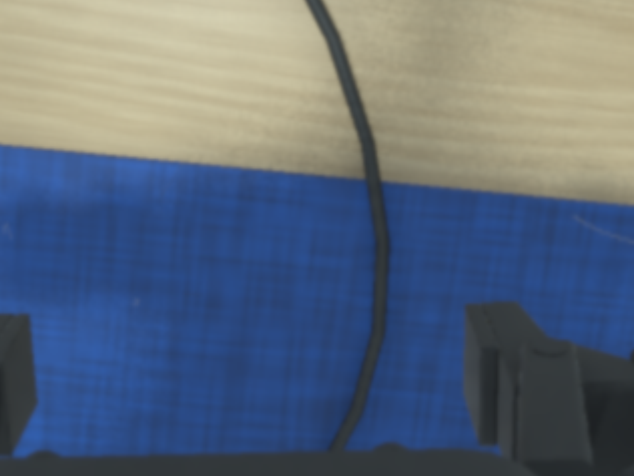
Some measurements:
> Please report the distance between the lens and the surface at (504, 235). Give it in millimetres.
Approx. 282 millimetres.
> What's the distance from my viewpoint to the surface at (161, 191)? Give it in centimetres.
Approx. 27.5 centimetres.
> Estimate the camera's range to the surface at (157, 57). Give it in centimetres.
Approx. 26.8 centimetres.
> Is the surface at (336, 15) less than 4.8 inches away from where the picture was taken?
Nope.
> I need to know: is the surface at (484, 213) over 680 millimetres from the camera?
Nope.
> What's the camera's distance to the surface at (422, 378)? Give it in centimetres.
Approx. 29.3 centimetres.
